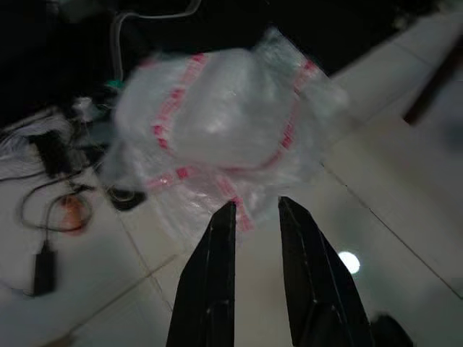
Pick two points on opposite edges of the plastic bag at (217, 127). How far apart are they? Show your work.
Real size ≈ 63.6 cm
Endpoints: (148, 192), (299, 52)
Size in pixels = √((299 − 148)² + (192 − 52)²) = 206 px
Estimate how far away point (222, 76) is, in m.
0.616
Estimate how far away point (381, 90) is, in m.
0.951
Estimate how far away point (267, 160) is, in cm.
71.4
